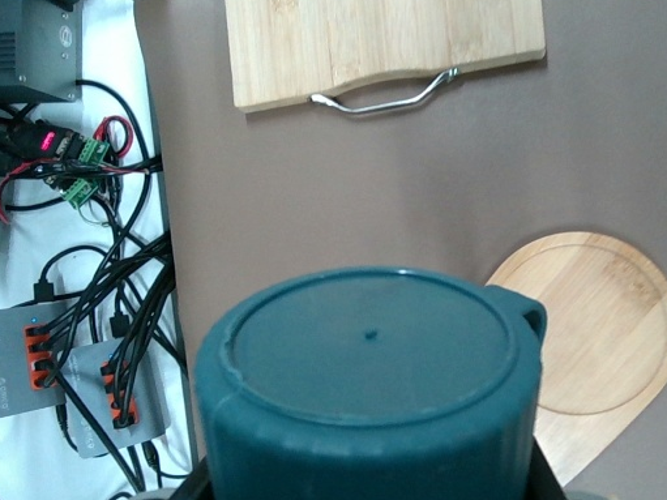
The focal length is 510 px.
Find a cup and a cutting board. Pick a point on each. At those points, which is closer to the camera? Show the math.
Cup: at (366, 428), depth ≈ 8.6 cm
Cutting board: at (380, 26), depth ≈ 36.9 cm
Compare the depths: 8.6 < 36.9
Closer: cup
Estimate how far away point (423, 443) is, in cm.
8.5
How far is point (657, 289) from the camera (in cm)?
34.0
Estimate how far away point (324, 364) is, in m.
0.100
